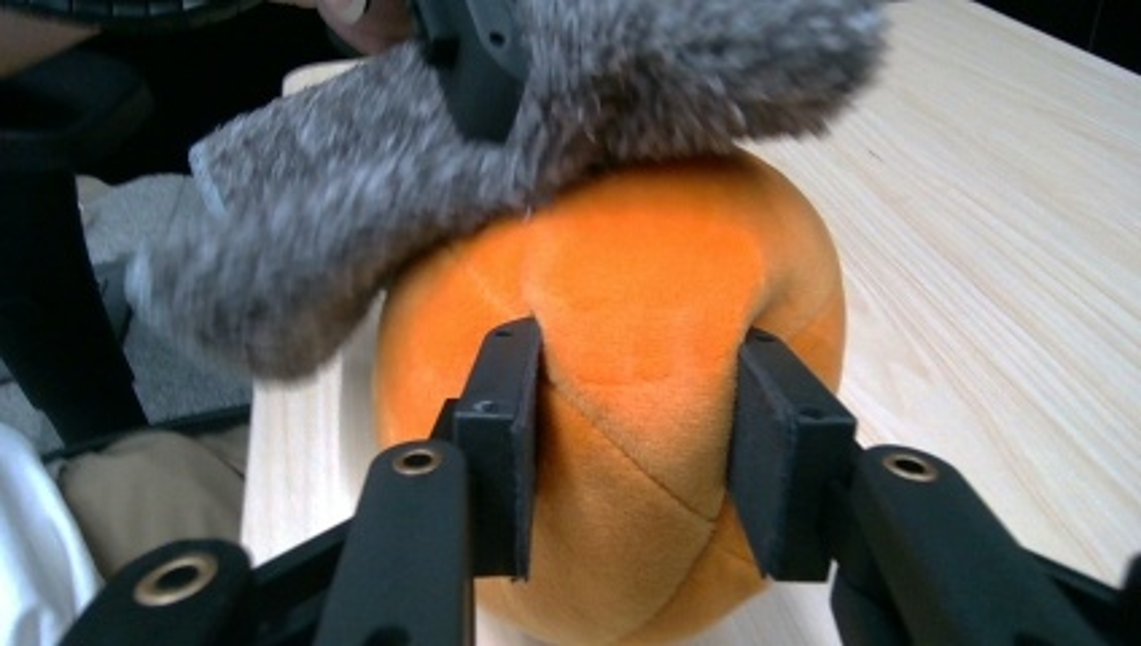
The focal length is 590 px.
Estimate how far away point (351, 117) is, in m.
0.12
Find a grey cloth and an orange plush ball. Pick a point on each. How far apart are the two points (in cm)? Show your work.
Grey cloth: at (343, 176), depth ≈ 11.7 cm
Orange plush ball: at (676, 254), depth ≈ 9.4 cm
Offset in the image plane ≈ 6.5 cm
Depth offset = 11.7 - 9.4 = 2.3 cm
Distance = √(offset in the image plane² + depth offset²) = √(6.5² + 2.3²) = 6.9 cm
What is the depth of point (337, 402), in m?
0.23
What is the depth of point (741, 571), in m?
0.09
